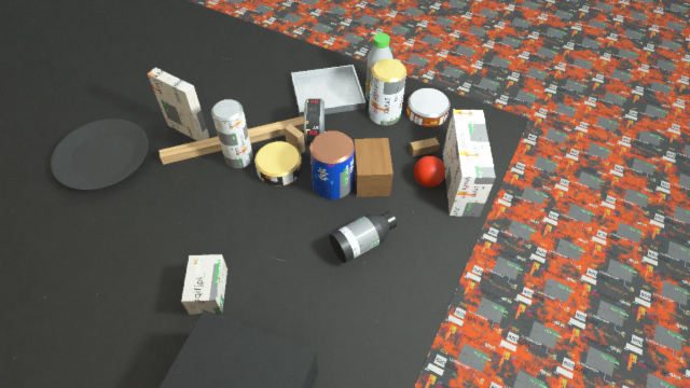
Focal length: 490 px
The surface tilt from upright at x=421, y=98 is 90°.
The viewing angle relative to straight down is 36°.
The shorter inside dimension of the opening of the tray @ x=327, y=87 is 11.5 cm.
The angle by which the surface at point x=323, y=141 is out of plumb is 90°.
